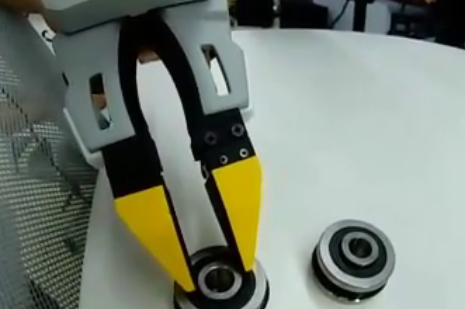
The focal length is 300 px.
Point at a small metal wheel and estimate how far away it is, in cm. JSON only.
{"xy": [228, 299], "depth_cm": 11.9}
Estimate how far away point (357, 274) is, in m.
0.125
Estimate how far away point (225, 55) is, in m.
0.121
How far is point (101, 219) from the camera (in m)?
0.179
